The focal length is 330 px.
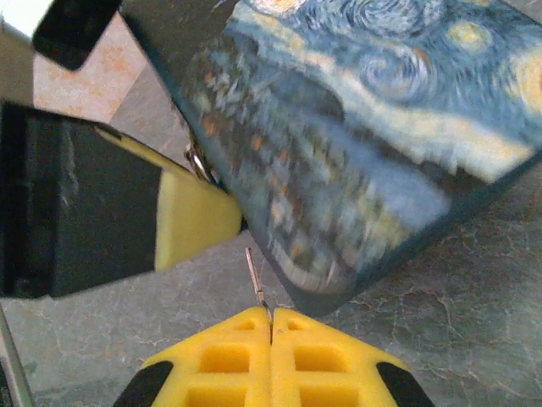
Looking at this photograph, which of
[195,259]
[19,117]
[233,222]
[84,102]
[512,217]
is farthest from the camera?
[84,102]

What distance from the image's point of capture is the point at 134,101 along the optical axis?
0.559 meters

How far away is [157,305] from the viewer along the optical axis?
0.942 feet

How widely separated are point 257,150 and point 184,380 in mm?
77

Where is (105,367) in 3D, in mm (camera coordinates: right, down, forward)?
(-150, 148, 290)

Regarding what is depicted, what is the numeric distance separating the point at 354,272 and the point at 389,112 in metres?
0.064

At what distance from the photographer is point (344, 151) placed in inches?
4.78

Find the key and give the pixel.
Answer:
[255, 275]

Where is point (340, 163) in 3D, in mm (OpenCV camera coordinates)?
(24, -14, 120)

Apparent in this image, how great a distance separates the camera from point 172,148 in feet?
1.318

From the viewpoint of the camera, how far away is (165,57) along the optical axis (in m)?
0.143

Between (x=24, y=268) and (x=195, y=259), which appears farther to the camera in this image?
(x=195, y=259)

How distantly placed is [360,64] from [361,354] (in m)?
0.107

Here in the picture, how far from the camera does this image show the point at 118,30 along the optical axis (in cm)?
64.1

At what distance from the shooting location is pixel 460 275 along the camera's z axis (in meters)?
0.165

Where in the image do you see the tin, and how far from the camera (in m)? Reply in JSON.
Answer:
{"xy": [373, 144], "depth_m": 0.120}

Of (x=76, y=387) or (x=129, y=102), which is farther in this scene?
(x=129, y=102)

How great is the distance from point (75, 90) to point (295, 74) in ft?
2.070

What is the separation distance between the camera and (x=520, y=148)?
0.108 metres
